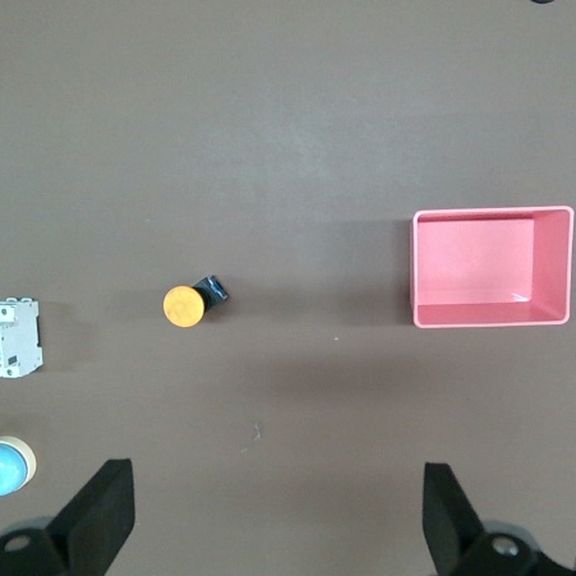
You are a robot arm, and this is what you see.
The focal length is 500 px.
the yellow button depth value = 456 millimetres
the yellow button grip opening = 37 millimetres
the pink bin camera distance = 519 millimetres
